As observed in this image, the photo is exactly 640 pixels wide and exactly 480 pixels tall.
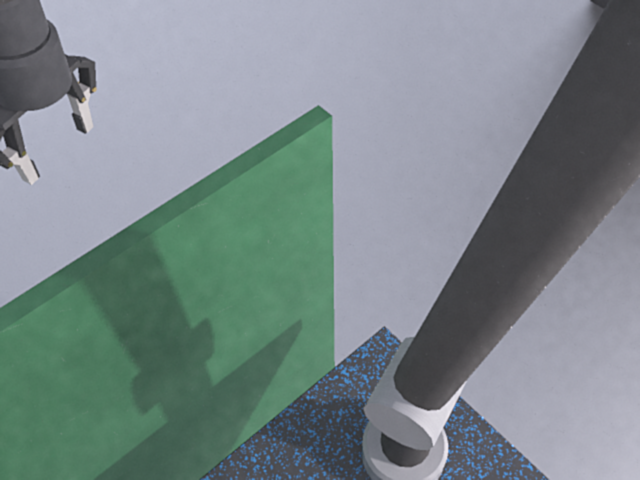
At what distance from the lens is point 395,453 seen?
68.8cm

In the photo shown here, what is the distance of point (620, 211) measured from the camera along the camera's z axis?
5.885ft

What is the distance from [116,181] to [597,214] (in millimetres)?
1698

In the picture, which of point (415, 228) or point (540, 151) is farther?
point (415, 228)

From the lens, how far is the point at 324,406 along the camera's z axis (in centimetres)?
78.6

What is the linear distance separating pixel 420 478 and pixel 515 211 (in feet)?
1.408

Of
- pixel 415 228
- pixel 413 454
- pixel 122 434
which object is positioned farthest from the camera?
pixel 415 228

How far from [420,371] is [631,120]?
299mm

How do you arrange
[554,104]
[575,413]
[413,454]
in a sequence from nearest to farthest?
[554,104] < [413,454] < [575,413]

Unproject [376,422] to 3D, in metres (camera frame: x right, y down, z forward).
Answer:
(0.049, 0.160, 0.623)

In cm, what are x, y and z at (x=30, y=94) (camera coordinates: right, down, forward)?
(-22.3, -11.2, 54.9)

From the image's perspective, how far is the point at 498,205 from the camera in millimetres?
371

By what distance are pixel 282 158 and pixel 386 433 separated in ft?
0.876

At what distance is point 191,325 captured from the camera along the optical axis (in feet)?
2.432

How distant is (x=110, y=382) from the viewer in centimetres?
70.2

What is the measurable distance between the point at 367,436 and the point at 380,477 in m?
0.042

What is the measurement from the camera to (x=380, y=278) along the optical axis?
169.3cm

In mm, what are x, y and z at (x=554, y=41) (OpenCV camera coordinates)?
(717, -607, 2177)

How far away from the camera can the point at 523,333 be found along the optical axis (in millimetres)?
1600

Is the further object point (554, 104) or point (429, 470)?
point (429, 470)

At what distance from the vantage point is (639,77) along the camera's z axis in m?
0.261

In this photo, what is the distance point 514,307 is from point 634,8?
20.7cm
